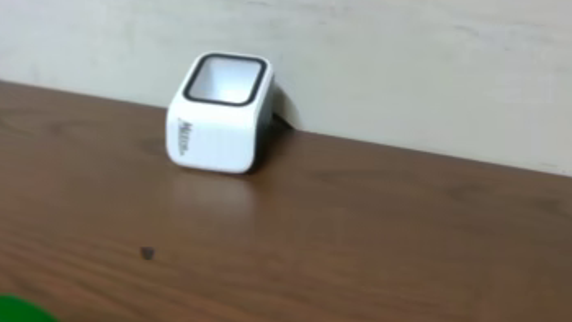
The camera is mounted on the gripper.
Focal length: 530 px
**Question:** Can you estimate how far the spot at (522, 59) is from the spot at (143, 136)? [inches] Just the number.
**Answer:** 16.0

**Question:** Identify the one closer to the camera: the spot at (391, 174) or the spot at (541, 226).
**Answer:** spot at (541, 226)

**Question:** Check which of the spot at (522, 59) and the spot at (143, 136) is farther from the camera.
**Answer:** spot at (143, 136)

